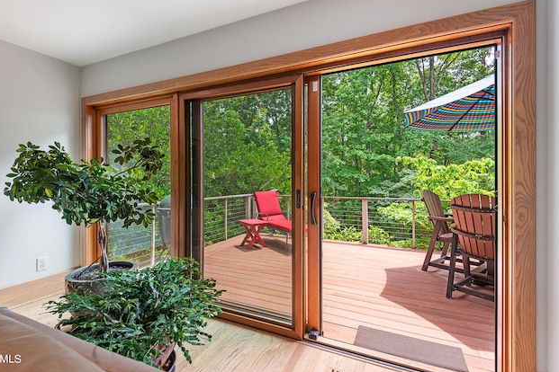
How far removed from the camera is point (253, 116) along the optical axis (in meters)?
2.23

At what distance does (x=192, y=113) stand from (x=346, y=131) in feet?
13.0

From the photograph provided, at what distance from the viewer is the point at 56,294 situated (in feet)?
8.64

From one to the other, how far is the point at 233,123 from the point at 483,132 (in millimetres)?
4302

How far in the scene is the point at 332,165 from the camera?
19.4 ft

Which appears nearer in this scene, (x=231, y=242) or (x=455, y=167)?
(x=231, y=242)

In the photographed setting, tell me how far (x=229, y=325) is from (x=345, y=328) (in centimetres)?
91

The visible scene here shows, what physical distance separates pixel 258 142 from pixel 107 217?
1222 mm

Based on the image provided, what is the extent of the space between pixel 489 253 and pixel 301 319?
1695 mm

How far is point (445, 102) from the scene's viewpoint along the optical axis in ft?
8.96

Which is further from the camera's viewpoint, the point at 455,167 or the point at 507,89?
the point at 455,167

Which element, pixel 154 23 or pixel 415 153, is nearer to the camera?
pixel 154 23

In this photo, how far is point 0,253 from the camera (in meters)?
2.65

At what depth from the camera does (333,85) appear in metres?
5.76

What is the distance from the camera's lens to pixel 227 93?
2.31 metres

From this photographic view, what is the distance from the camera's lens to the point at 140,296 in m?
1.15

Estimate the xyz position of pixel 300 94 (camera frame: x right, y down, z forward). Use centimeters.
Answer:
(15, -65, 200)

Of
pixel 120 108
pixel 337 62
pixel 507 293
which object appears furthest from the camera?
pixel 120 108

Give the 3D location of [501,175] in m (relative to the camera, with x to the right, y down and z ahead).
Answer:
(1.21, -0.06, 1.53)

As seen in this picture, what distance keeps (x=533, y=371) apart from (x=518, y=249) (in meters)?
0.60

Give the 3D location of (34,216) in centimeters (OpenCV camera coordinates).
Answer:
(-249, 31, 288)

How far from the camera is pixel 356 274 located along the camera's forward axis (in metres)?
3.41

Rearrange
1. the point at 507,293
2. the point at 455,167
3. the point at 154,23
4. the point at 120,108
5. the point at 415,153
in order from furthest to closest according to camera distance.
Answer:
the point at 415,153
the point at 455,167
the point at 120,108
the point at 154,23
the point at 507,293
